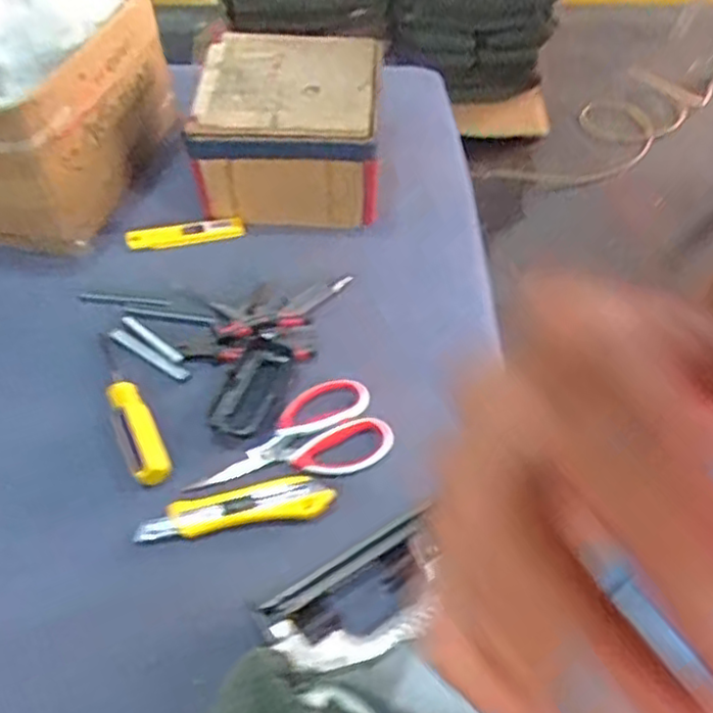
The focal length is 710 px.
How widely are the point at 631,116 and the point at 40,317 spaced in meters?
2.008

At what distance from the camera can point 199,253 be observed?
84.0 cm

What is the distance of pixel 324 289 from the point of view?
786 mm

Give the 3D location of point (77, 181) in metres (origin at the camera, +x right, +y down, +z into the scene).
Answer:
(-0.326, -0.204, 0.828)

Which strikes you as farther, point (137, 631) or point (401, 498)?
point (401, 498)

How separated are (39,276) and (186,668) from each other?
49.2cm

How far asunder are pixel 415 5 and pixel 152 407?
4.892ft

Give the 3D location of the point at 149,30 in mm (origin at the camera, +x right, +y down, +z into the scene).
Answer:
(-243, -384, 835)

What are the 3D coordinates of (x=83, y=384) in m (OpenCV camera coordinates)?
(-0.274, 0.028, 0.712)

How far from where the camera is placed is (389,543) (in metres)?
0.601

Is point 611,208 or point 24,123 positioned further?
point 611,208

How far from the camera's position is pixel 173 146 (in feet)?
3.182

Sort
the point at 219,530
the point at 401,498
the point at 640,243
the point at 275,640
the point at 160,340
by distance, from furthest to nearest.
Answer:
the point at 640,243 > the point at 160,340 > the point at 401,498 > the point at 219,530 > the point at 275,640

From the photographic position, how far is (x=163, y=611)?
0.588m

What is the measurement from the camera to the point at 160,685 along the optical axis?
562 millimetres

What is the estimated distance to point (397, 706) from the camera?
1.244 ft

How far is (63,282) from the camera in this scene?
81.9cm

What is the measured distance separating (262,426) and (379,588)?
0.190 meters

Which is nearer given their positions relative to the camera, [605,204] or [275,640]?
[275,640]

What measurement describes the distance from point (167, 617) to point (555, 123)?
1929 mm

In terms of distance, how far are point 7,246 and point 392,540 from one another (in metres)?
0.608

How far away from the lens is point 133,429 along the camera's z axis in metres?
0.661

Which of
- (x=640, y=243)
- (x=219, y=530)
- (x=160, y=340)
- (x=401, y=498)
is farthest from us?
(x=640, y=243)
